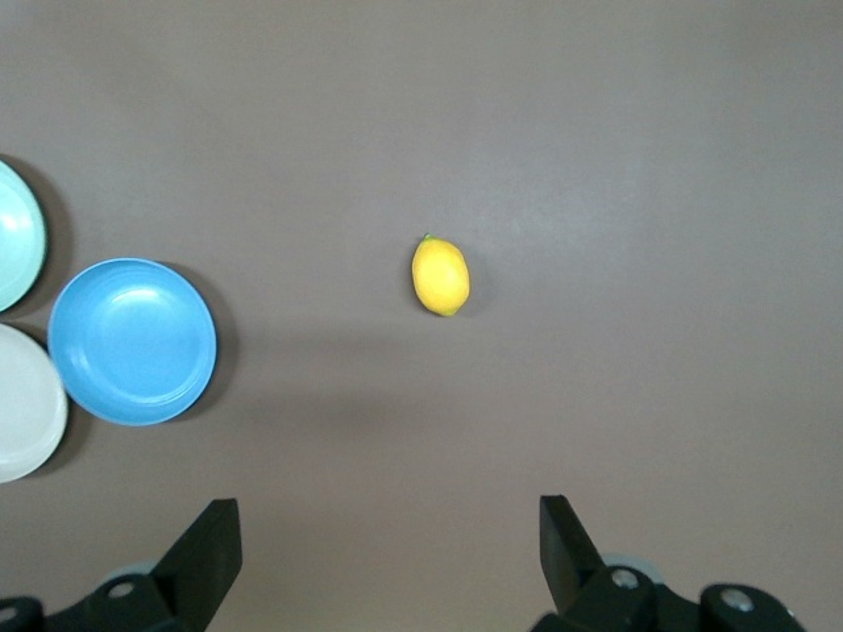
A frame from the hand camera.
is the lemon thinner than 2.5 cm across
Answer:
no
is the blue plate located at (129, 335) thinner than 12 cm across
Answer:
no
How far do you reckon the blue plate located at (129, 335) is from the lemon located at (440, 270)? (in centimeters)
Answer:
roughly 38.5 cm
